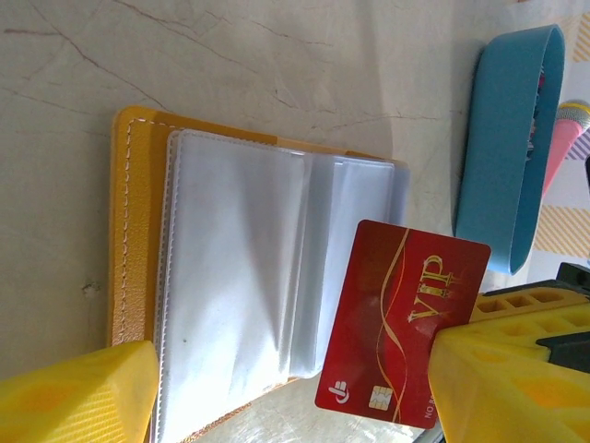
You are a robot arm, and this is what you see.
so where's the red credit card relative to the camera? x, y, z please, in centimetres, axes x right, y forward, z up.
(4.9, 14.4, -2.4)

